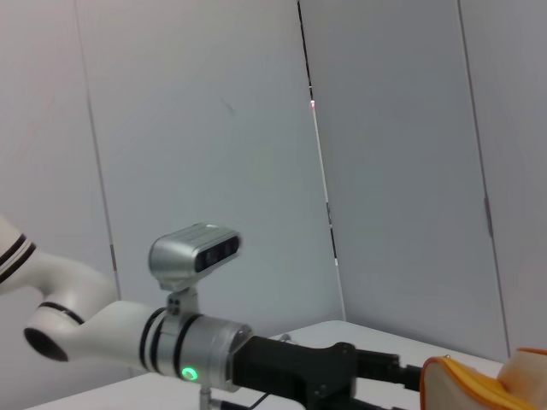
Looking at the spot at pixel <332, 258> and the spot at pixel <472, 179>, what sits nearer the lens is the spot at pixel <472, 179>.
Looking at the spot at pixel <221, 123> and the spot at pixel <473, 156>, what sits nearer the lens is the spot at pixel <473, 156>.
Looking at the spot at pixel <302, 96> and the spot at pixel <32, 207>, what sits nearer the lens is the spot at pixel <32, 207>.
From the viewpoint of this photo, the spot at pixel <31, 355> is 77.1 centimeters away.
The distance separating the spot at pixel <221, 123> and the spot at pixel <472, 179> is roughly 44.4 centimeters.
